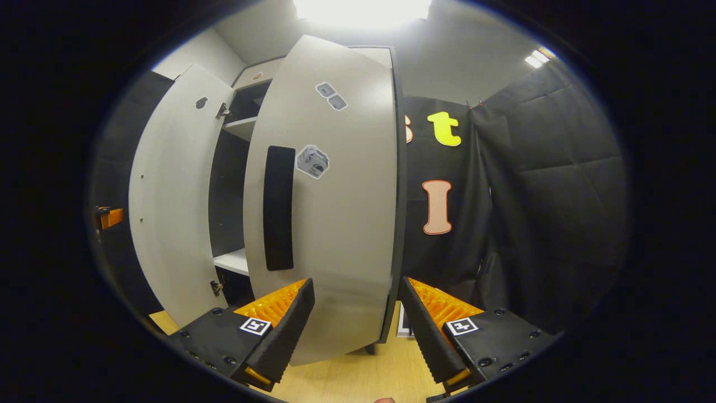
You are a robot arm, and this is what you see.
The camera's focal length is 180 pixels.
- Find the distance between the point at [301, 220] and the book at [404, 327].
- 631 millimeters.
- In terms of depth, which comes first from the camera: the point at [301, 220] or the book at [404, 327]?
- The point at [301, 220].
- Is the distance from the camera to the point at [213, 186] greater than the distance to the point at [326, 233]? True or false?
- True.
